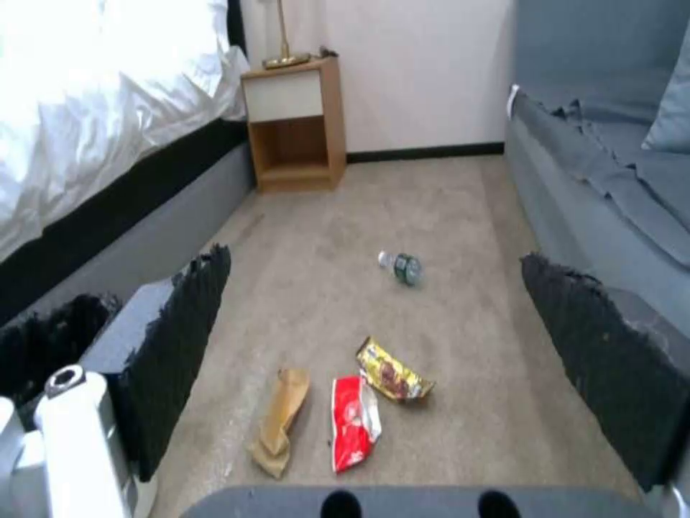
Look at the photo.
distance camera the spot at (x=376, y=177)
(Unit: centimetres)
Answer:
About 180.7 centimetres from the camera.
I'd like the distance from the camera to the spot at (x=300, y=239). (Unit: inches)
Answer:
54.8 inches.
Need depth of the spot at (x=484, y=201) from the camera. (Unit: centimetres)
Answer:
That's 144.1 centimetres.
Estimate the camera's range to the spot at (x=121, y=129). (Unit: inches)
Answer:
40.0 inches from the camera.
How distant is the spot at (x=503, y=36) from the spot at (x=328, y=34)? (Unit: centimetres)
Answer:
Close to 85.6 centimetres.
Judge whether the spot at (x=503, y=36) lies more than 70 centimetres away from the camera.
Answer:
yes
